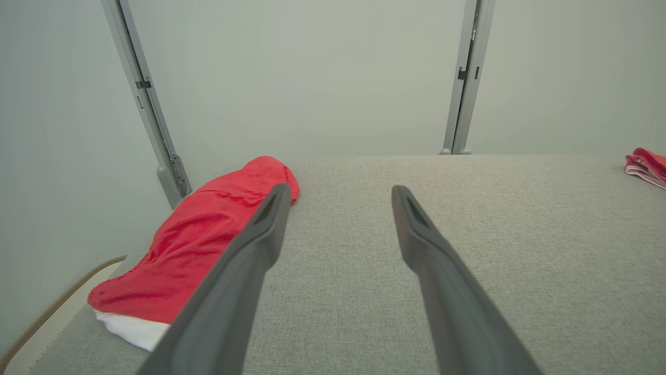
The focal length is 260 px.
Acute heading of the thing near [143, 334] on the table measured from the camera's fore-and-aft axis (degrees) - 80°
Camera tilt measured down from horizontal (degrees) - 34°
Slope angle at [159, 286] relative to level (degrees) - 33°
